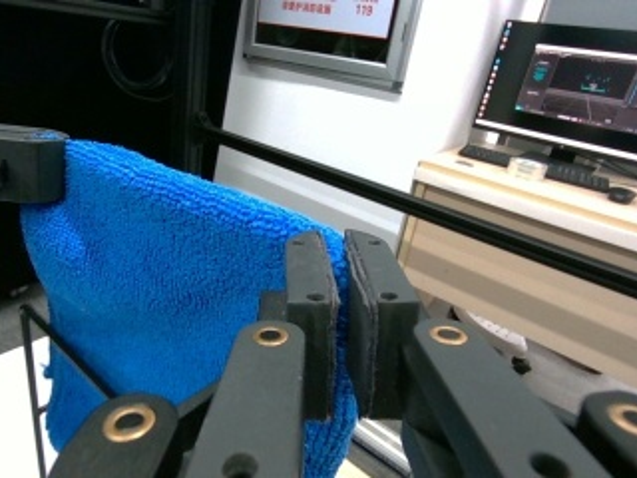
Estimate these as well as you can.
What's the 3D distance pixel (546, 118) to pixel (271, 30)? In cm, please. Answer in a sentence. Measured point to point, pixel (546, 118) and pixel (271, 30) are 96 cm apart.
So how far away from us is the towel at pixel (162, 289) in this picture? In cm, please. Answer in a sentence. The range from the camera to the towel at pixel (162, 289) is 15 cm.
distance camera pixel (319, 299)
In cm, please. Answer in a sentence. From where the picture was taken, pixel (319, 299) is about 8 cm away.
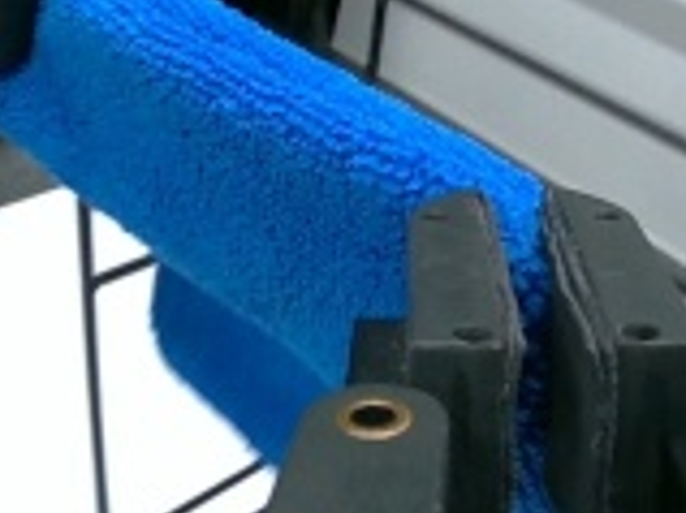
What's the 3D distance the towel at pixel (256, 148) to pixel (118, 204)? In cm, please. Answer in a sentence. Measured point to point, the towel at pixel (256, 148) and pixel (118, 204) are 5 cm apart.
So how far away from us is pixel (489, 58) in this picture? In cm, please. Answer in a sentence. The range from the camera to pixel (489, 58) is 169 cm.
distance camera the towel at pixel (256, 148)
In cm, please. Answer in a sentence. From where the picture was taken, the towel at pixel (256, 148) is about 13 cm away.
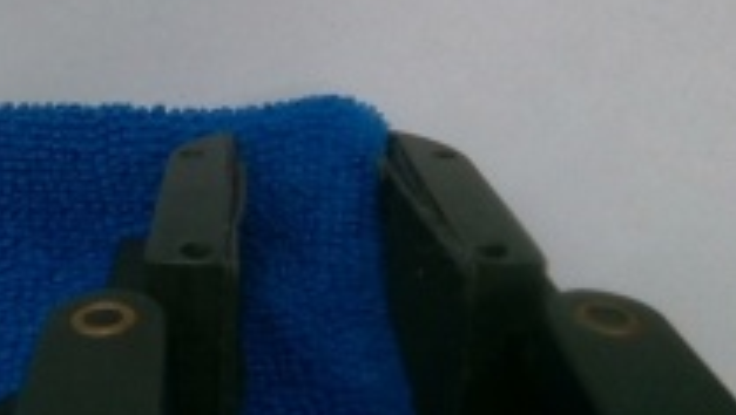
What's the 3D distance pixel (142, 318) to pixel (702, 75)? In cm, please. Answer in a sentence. Measured point to point, pixel (142, 318) and pixel (702, 75) are 11 cm apart.
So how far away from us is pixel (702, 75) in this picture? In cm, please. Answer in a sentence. The range from the camera to pixel (702, 75) is 14 cm.
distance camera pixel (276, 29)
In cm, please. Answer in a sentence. From where the picture was taken, pixel (276, 29) is about 13 cm away.
